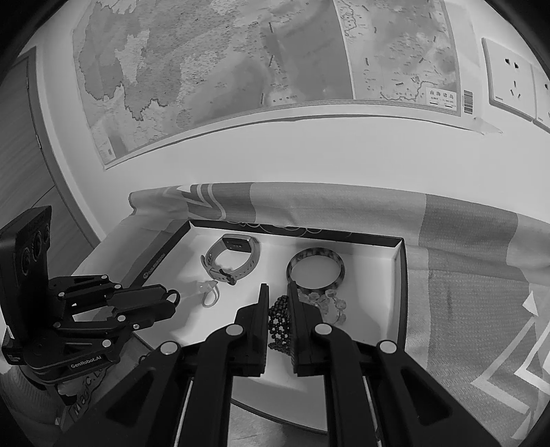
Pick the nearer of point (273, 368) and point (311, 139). Point (273, 368)
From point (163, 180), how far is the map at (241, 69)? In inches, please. 12.6 inches
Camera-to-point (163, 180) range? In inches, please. 16.9 inches
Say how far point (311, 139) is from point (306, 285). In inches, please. 7.1 inches
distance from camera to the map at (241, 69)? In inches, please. 8.3 inches
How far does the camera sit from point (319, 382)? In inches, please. 5.4 inches
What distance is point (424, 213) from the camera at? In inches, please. 8.6 inches
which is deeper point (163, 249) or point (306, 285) Point (163, 249)
